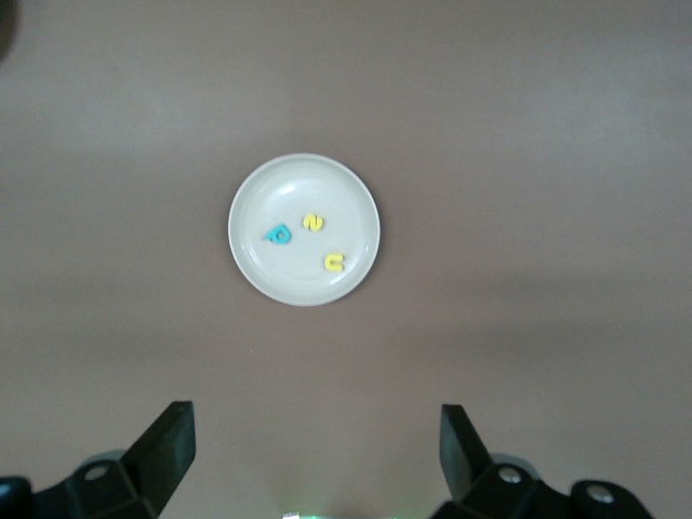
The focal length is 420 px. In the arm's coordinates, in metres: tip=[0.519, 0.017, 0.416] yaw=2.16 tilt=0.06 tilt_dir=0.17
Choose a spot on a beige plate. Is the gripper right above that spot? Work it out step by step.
Beige plate: at (304, 229)
Spot straight below the gripper: (345, 252)
Error right in the picture ≈ -0.055 m
Error up in the picture ≈ 0.031 m
Picture right, in the arm's axes = (cos(yaw), sin(yaw)) = (cos(2.16), sin(2.16)) = (-0.556, 0.831)
Picture up, in the arm's axes = (-sin(yaw), cos(yaw)) = (-0.831, -0.556)
Move = error right × picture right + error up × picture up = -0.055 × (-0.556, 0.831) + 0.031 × (-0.831, -0.556) = (0.005, -0.063) m
New position = tip + move = (0.519, 0.017) + (0.005, -0.063) = (0.524, -0.046) m
Length of the move = √(0.005² + (-0.063)²) = 0.063 m
Lined up (within 0.02 m)? 0.063 ≥ 0.02, so no
